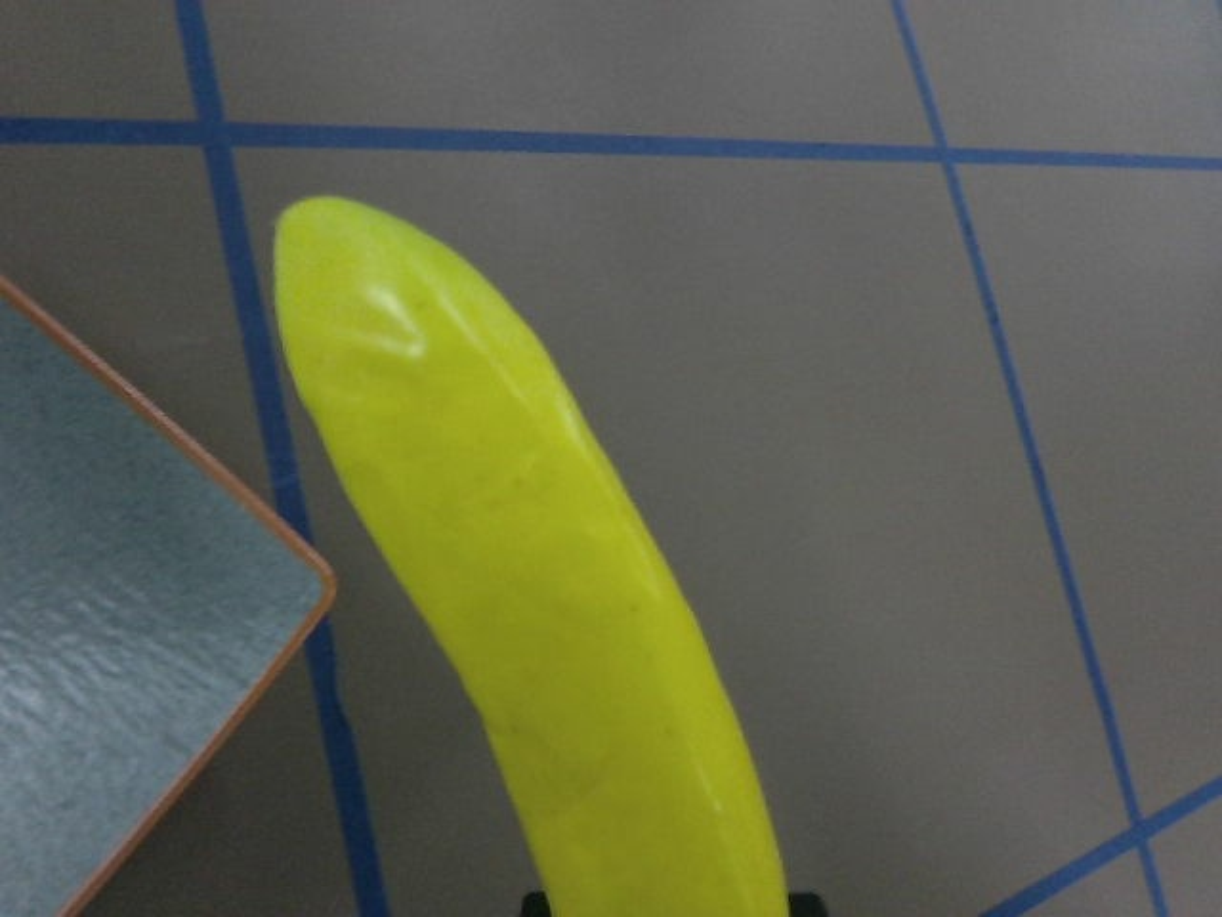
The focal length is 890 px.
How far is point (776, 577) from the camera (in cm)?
39.4
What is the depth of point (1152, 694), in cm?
48.6
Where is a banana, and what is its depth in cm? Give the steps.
Location: (478, 390)
Opposite edges: (425, 616), (637, 511)
Size in the image = √((637 - 425)² + (616 - 511)²) = 237 px
Actual size ≈ 4.2 cm
Depth = focal length · actual size / size in the image = 890 · 4.2 / 237 = 15.8 cm
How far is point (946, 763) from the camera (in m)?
0.42
